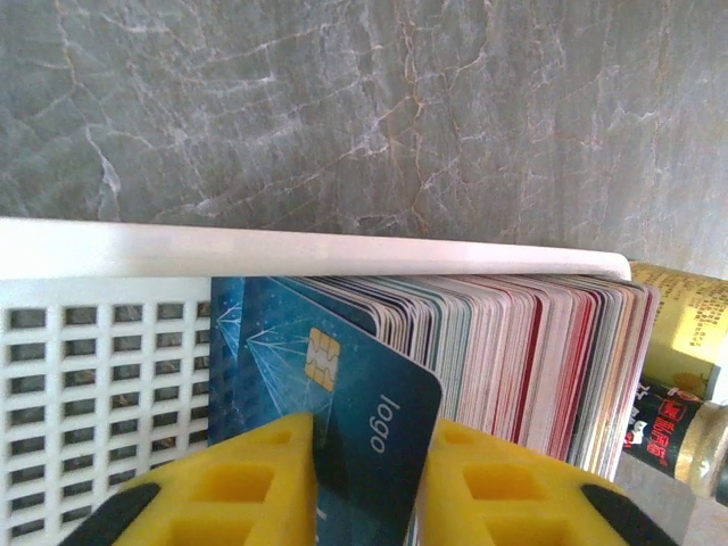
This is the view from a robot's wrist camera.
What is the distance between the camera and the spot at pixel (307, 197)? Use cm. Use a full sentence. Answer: In this image, the depth of the spot at pixel (307, 197) is roughly 13 centimetres.
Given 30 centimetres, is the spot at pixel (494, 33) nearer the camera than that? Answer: yes
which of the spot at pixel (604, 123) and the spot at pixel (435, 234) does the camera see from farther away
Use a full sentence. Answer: From the camera's viewpoint, the farther of the spot at pixel (604, 123) and the spot at pixel (435, 234) is the spot at pixel (604, 123).
